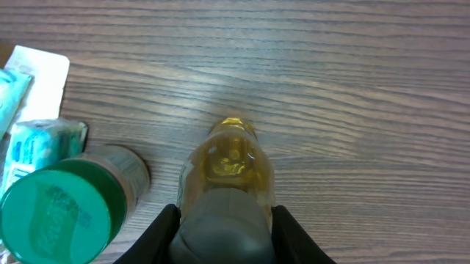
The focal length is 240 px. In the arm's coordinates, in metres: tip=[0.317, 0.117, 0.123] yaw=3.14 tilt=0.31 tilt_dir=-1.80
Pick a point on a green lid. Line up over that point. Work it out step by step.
Green lid: at (62, 213)
Where the gripper would land: (232, 218)
Gap right in the picture: about -0.098 m
Gap up in the picture: about -0.020 m (measured in the arm's xy plane; from this camera angle, the point appears above the landing spot)
Picture right, in the arm's axes = (cos(yaw), sin(yaw)) = (cos(3.14), sin(3.14)) = (-1.000, 0.002)
Picture up, in the arm's axes = (-sin(yaw), cos(yaw)) = (-0.002, -1.000)
Move = gap right * picture right + gap up * picture up = -0.098 * (-1.000, 0.002) + (-0.020) * (-0.002, -1.000) = (0.098, 0.020) m
Goal = tip + move = (0.317, 0.117) + (0.098, 0.020) = (0.415, 0.137) m
Length of the move = sqrt(0.098^2 + 0.020^2) = 0.100 m
Lined up before the move (within 0.02 m)? 0.100 >= 0.02, so no
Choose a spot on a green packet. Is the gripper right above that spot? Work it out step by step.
Green packet: at (48, 140)
Where the gripper would land: (232, 218)
Gap right in the picture: about -0.127 m
Gap up in the picture: about 0.018 m
Picture right, in the arm's axes = (cos(yaw), sin(yaw)) = (cos(3.14), sin(3.14)) = (-1.000, 0.002)
Picture up, in the arm's axes = (-sin(yaw), cos(yaw)) = (-0.002, -1.000)
Move = gap right * picture right + gap up * picture up = -0.127 * (-1.000, 0.002) + 0.018 * (-0.002, -1.000) = (0.127, -0.018) m
Goal = tip + move = (0.317, 0.117) + (0.127, -0.018) = (0.444, 0.099) m
Length of the move = sqrt(0.127^2 + (-0.018)^2) = 0.128 m
Lined up (within 0.02 m)? 0.128 >= 0.02, so no
